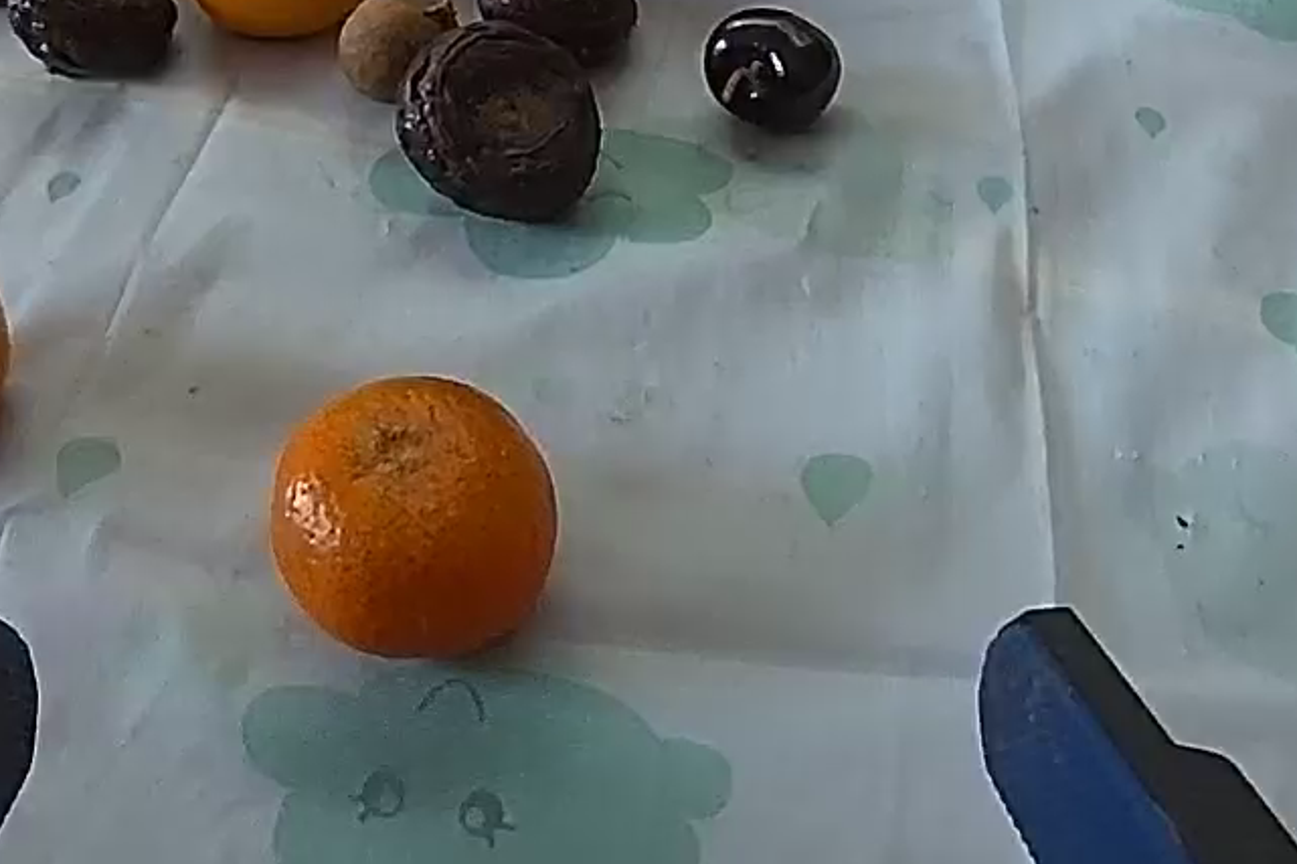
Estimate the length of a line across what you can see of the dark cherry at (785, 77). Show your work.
Actual size: about 2.8 cm
Opposite edges: (706, 37), (831, 100)
Size in pixels = sqrt((831 - 706)^2 + (100 - 37)^2) = 140 px
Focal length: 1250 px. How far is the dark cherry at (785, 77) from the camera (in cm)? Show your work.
Depth = focal length * actual size / size in pixels = 1250 * 2.8 / 140 = 25.0 cm
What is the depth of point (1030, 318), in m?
0.220
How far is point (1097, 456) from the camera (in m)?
0.200
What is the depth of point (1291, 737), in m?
0.162
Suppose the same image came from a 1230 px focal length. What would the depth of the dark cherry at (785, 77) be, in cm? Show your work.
Depth = focal length * actual size / size in pixels = 1230 * 2.8 / 140 = 24.6 cm
